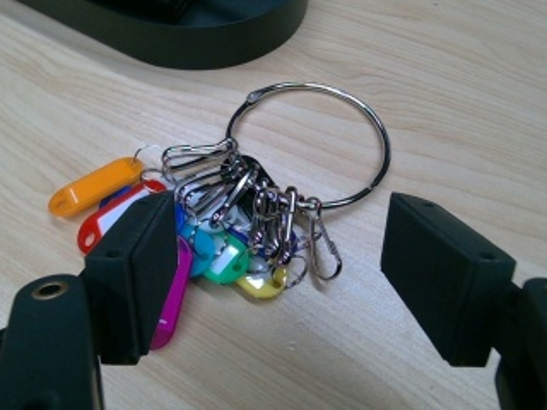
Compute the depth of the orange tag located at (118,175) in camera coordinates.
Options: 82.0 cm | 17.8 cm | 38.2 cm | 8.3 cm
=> 17.8 cm
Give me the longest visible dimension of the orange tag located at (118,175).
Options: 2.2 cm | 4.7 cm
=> 4.7 cm
